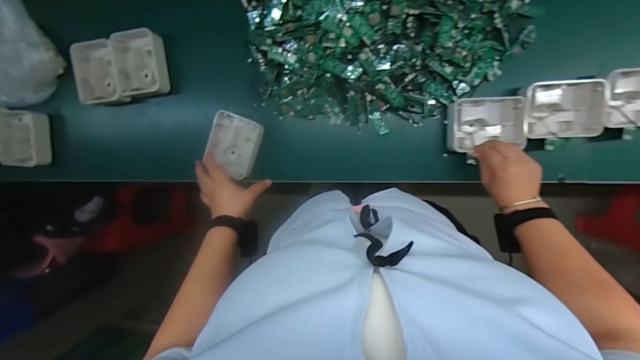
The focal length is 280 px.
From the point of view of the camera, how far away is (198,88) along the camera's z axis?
0.73 meters

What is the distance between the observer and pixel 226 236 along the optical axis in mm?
474

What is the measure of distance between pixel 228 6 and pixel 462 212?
3.258 ft

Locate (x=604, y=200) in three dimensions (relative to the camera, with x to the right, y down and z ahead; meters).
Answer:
(1.083, 0.078, 1.064)

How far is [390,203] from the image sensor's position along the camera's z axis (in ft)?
1.22

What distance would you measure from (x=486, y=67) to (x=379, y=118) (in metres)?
0.21

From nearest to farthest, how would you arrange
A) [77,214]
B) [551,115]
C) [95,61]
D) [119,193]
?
[551,115], [95,61], [77,214], [119,193]

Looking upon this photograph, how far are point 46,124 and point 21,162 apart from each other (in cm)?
9.8

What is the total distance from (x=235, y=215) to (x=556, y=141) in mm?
597

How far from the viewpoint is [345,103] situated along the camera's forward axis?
57.0 centimetres

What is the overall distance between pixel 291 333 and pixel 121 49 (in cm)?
66.9

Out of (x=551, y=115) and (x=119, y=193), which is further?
(x=119, y=193)

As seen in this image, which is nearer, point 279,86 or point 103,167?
point 279,86

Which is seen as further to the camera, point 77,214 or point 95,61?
point 77,214

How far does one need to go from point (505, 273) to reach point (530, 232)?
0.885 feet

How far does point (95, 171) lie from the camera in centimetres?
75.6

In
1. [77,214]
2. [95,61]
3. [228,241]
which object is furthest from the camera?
[77,214]

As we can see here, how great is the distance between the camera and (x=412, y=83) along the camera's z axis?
54.3 cm

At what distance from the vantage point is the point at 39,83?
0.60 metres

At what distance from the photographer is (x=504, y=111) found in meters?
0.53

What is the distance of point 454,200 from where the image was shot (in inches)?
39.76

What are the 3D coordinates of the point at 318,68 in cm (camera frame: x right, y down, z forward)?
(-0.2, -20.8, 52.1)

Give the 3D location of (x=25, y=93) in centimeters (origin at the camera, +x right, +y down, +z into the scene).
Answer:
(-64.9, -19.1, 61.8)
